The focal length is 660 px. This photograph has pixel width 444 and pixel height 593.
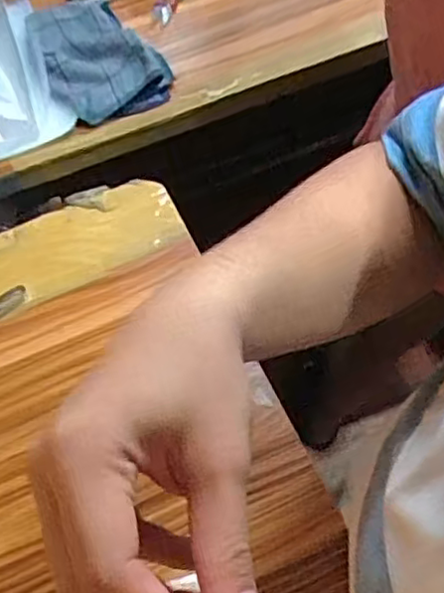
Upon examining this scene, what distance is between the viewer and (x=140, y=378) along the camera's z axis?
22.8 centimetres

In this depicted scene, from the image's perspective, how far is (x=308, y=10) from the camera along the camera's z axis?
0.850 meters

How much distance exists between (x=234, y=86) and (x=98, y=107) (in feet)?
0.514

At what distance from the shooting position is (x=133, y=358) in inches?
9.35

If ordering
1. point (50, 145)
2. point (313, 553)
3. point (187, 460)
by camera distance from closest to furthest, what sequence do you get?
point (187, 460)
point (313, 553)
point (50, 145)

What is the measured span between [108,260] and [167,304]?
41.5 cm

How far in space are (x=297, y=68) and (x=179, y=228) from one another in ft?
0.862

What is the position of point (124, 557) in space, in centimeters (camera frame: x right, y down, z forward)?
(-3.0, 8.1, 19.6)

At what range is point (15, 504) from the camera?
0.549 m

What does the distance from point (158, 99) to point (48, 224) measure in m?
0.201

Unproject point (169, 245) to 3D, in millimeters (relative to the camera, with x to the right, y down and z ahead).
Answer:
(-53, -49, 674)

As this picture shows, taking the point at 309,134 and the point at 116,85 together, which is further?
the point at 309,134

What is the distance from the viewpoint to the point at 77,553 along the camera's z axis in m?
0.192

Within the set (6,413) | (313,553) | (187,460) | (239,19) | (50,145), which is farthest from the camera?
(239,19)

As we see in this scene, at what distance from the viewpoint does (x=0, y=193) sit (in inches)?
29.56

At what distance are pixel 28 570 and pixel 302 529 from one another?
231 mm

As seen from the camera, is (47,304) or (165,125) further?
(165,125)

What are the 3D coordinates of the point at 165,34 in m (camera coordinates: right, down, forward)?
(-0.068, -0.311, 0.835)

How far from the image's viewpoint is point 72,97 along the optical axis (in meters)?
0.765

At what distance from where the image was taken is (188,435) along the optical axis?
0.225m

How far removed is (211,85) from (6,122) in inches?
9.15

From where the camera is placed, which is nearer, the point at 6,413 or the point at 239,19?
the point at 6,413

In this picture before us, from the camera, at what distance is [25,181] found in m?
0.754
